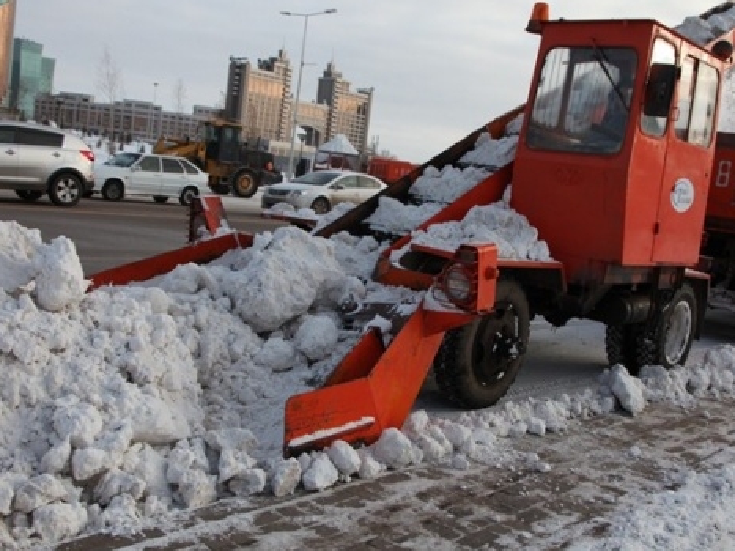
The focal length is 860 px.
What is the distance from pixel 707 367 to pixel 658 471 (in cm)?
304

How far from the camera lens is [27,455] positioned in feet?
13.2

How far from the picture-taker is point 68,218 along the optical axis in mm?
17040

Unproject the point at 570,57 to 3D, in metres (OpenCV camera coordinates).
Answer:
(1.57, -1.69, 6.66)

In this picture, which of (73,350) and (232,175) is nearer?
(73,350)

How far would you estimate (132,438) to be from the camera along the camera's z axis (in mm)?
4301

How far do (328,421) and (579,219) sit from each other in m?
2.80

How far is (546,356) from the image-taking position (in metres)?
8.71

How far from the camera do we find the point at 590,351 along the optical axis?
30.5ft

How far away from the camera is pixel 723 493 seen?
495cm

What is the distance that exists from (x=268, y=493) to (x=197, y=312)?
148cm

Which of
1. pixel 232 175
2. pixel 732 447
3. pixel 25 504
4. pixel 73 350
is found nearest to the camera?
pixel 25 504

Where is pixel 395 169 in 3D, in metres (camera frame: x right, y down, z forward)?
(1.38, -5.18, 41.92)

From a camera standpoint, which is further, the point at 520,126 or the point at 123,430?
the point at 520,126

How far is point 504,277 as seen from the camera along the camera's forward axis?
6112mm

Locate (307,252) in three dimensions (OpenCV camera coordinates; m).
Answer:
(-0.43, -0.16, 6.21)

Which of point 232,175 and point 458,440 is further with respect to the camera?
point 232,175

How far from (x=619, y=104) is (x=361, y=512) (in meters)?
3.74

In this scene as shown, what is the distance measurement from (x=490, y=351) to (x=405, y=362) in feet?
3.78

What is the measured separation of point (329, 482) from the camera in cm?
450

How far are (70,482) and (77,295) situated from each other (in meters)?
1.23

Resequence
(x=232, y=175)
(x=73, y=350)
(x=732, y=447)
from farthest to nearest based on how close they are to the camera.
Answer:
(x=232, y=175)
(x=732, y=447)
(x=73, y=350)

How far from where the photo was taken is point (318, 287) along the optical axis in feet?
19.6
